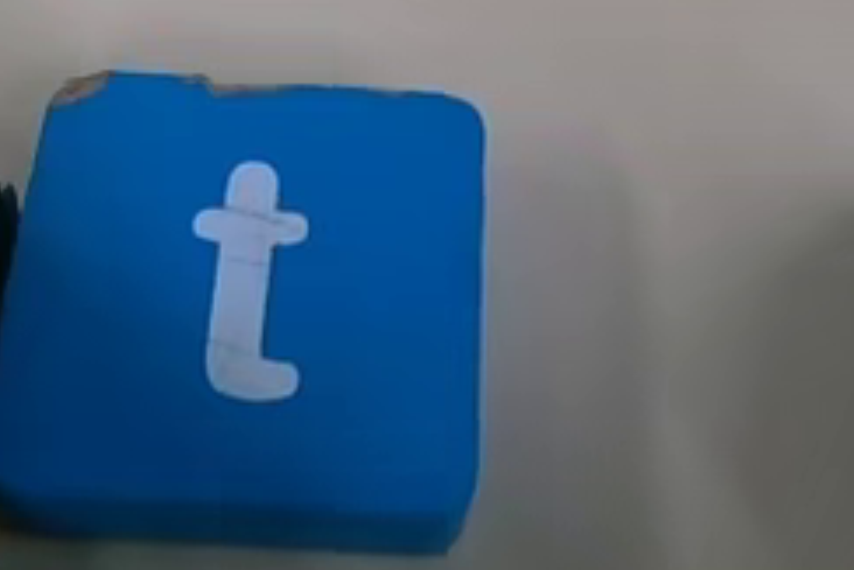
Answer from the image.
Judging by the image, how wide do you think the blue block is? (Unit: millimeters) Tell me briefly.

30 mm

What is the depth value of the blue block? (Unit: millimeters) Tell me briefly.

Roughly 89 mm from the viewpoint.

